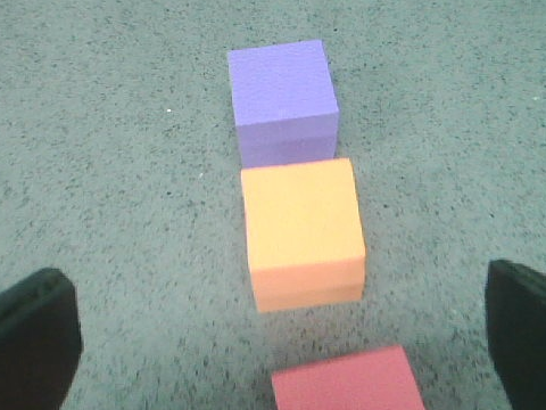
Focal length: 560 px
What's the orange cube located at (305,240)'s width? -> 5.7 centimetres.
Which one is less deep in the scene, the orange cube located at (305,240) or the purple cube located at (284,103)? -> The orange cube.
